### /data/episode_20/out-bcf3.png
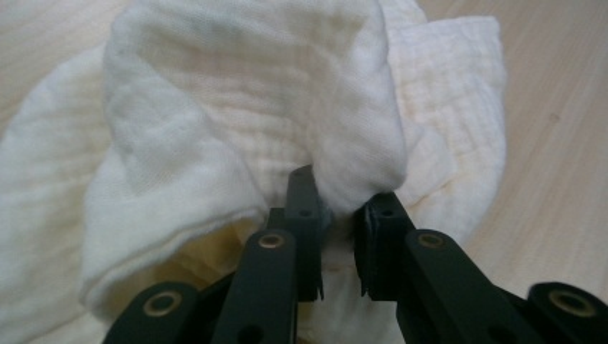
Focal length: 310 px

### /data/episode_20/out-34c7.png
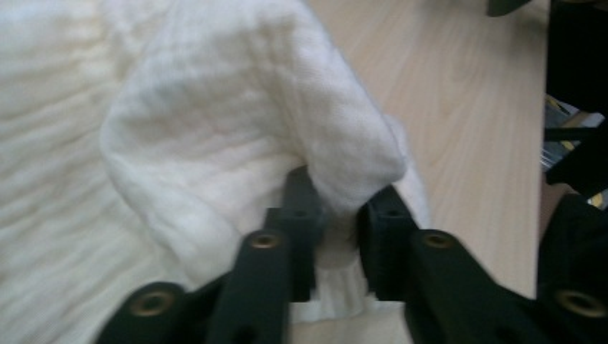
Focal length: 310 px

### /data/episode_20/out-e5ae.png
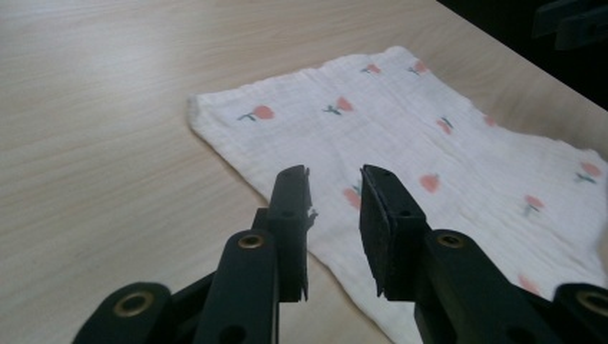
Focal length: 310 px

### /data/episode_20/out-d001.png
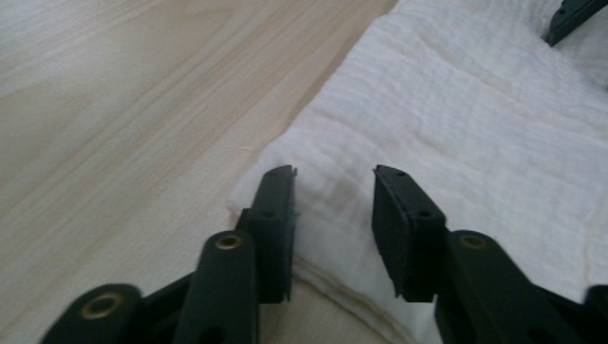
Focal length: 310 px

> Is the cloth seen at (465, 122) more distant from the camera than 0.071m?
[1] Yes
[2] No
1
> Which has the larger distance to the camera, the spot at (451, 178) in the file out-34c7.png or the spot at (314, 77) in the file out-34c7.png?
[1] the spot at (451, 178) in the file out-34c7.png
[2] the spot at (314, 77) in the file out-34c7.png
1
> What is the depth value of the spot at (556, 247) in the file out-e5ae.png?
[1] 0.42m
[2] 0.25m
2
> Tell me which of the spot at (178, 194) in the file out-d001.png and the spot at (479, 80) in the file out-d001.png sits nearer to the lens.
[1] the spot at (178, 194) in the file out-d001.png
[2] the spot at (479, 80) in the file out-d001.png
1
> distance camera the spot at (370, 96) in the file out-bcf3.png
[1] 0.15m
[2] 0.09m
2
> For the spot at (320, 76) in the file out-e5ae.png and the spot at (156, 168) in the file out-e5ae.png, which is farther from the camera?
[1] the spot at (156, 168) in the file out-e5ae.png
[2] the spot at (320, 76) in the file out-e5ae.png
2
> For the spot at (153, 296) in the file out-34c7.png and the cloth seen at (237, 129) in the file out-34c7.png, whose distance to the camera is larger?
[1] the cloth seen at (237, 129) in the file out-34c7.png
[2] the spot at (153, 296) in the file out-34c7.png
1
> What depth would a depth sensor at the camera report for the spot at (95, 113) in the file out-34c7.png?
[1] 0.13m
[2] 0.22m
1
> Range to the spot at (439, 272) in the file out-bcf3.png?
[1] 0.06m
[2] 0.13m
1
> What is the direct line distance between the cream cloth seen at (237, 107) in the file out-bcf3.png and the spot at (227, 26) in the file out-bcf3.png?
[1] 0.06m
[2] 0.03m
2
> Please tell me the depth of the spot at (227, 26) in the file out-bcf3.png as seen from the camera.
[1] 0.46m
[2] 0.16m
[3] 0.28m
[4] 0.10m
4
